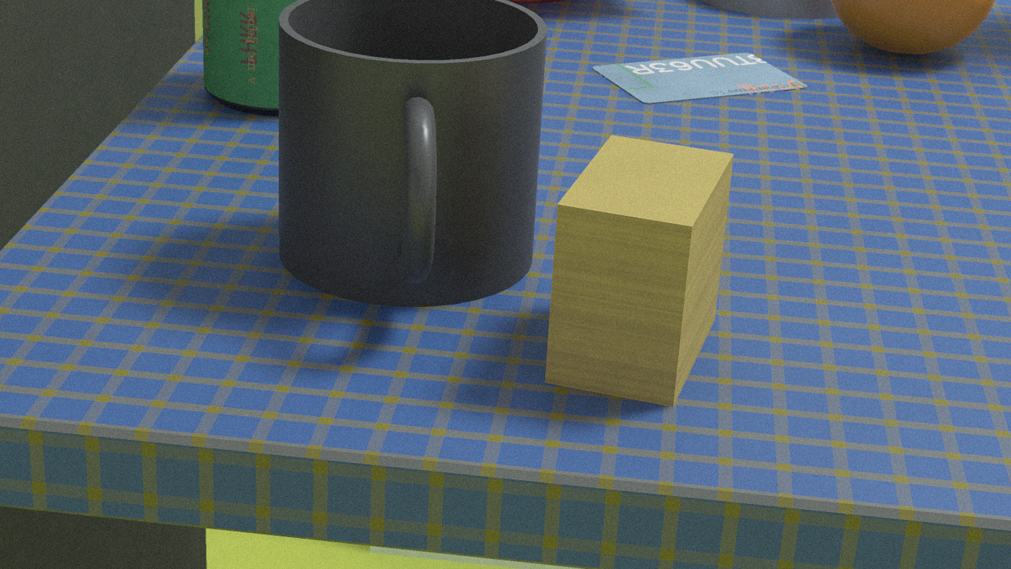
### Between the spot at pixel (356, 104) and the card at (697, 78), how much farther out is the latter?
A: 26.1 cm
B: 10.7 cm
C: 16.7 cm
A

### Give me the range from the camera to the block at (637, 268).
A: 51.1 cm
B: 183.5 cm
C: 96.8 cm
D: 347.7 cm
A

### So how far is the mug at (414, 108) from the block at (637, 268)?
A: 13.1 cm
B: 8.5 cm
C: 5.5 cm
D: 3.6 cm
B

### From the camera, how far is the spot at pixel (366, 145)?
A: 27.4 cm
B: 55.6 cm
B

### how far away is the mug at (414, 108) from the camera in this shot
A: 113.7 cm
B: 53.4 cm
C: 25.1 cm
B

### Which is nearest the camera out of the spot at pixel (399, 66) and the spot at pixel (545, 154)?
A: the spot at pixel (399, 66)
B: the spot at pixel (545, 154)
A

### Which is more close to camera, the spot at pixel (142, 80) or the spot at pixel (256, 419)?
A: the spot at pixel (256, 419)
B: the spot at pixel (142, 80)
A

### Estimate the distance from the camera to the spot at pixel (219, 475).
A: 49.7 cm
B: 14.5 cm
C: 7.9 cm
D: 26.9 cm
A

